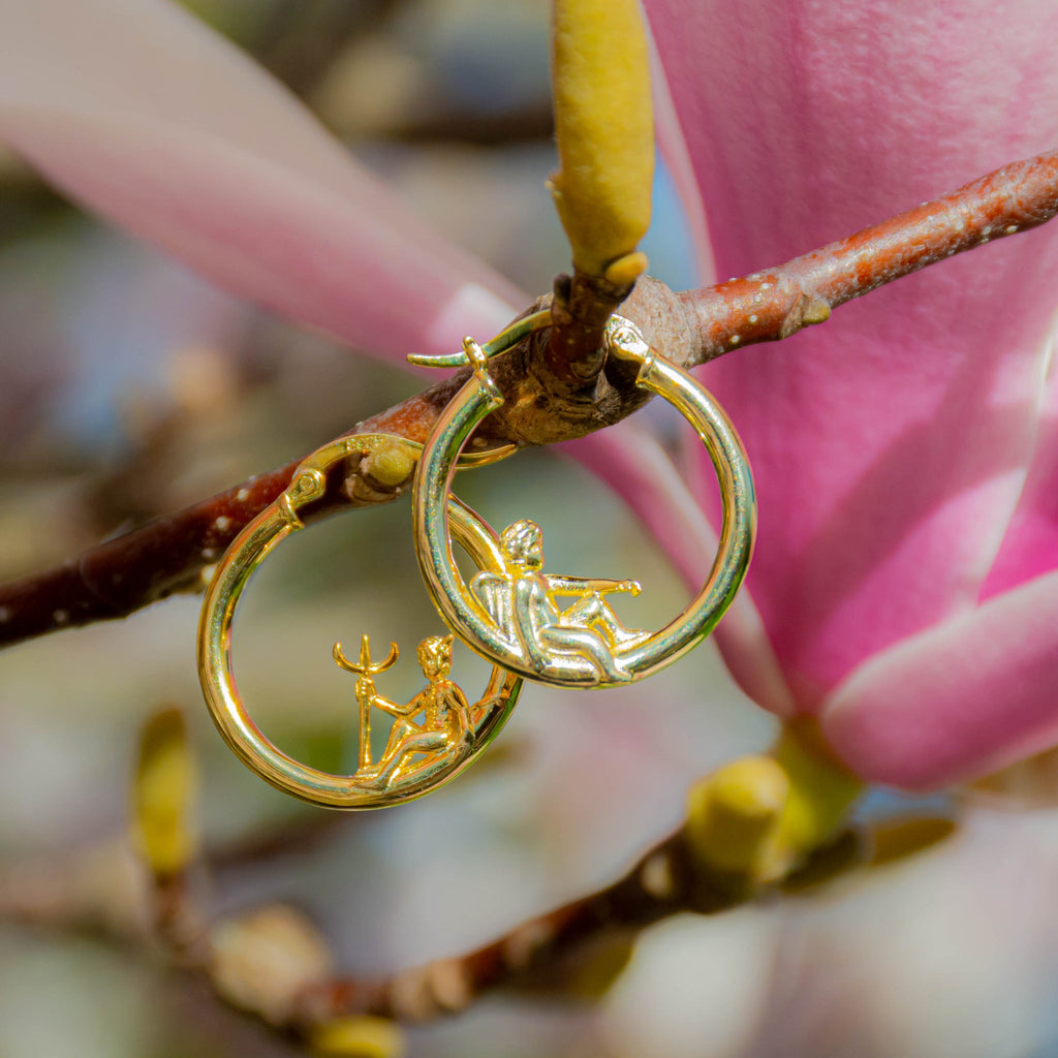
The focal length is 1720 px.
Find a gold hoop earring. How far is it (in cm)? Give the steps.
Pixel: (521, 583)
Edge pixels: (527, 678), (634, 325)
Span in the image = √((634 − 527)² + (678 − 325)²) = 369 px
Real span ≈ 2.4 cm
Depth = focal length × real span / span in the image = 1720 × 2.4 / 369 = 11.2 cm
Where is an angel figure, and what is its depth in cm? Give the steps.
Pixel: (545, 616)
Edge pixels: (477, 573), (629, 673)
Span in the image = √((629 − 477)² + (673 − 573)²) = 182 px
Real span ≈ 1.2 cm
Depth = focal length × real span / span in the image = 1720 × 1.2 / 182 = 11.3 cm
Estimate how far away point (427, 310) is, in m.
0.132
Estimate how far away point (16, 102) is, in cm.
13.1
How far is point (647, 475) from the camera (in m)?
0.132
